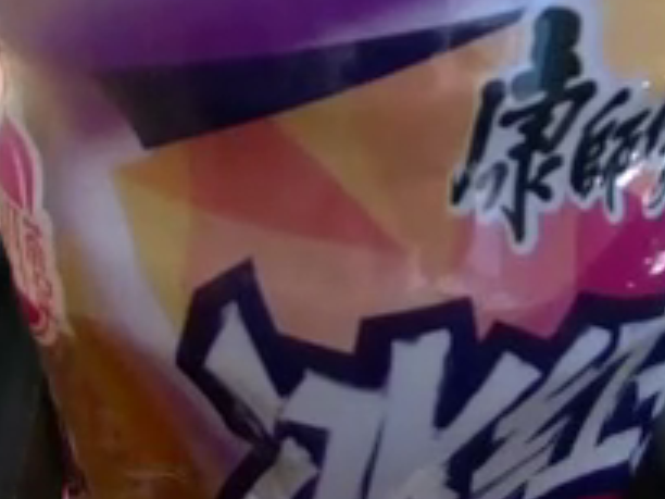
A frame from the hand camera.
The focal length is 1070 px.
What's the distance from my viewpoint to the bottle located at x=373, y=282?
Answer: Approximately 2.6 in.
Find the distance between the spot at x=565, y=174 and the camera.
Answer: Somewhere near 2.6 in.
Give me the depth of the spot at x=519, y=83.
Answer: Estimated at 2.5 in.
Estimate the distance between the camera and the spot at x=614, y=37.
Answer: Maybe 2.5 in.
